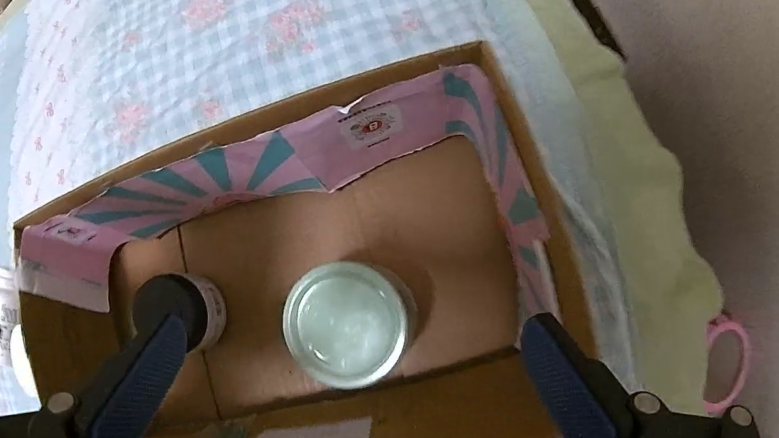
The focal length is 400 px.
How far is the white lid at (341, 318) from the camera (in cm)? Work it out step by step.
Physical size ≈ 6.8 cm
Endpoints: (306, 274), (385, 374)
Size in pixels = √((385 − 306)² + (374 − 274)²) = 127 px
Distance = focal length × physical size ÷ size in pixels = 400 × 6.8 ÷ 127 = 21.4 cm
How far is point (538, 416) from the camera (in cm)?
13.6
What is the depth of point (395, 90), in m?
0.17
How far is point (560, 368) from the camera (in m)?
0.08
